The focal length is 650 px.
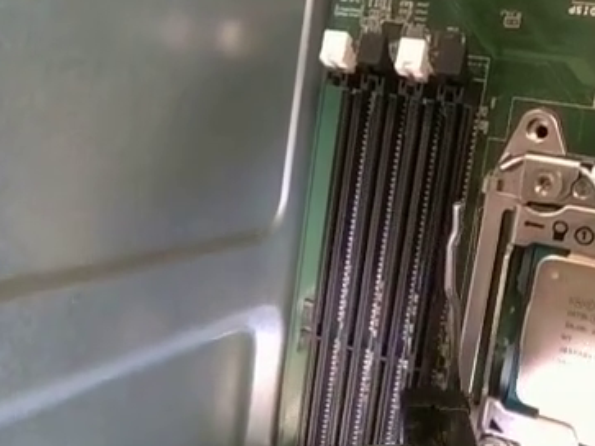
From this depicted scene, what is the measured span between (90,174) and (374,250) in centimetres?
7.9

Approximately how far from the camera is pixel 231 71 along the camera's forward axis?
15.5 cm

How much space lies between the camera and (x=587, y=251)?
140mm

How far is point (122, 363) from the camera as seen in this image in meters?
0.15

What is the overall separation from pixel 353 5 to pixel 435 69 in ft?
0.14

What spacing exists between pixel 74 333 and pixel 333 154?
8.1 centimetres

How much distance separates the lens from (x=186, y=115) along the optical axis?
0.14 metres

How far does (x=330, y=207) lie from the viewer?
0.18 meters

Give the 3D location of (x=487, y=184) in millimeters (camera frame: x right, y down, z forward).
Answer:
(47, -9, 154)

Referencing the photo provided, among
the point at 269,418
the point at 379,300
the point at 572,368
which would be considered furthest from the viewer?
the point at 269,418

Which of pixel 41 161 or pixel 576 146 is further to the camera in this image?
pixel 576 146

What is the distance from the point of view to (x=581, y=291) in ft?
0.47

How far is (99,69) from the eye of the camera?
0.12m

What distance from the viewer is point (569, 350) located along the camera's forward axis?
5.69 inches

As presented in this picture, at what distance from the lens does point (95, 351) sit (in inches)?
5.46

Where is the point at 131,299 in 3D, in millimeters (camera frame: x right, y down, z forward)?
(-35, 16, 143)

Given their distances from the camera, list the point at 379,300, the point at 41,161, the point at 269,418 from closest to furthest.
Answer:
1. the point at 41,161
2. the point at 379,300
3. the point at 269,418

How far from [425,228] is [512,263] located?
1.00 inches

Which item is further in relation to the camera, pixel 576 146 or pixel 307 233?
pixel 307 233

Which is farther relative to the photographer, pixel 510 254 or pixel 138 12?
pixel 510 254

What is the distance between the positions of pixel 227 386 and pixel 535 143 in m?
0.11

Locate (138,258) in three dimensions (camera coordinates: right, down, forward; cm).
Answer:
(-3.3, 0.7, 14.2)

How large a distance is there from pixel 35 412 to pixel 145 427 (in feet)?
0.12
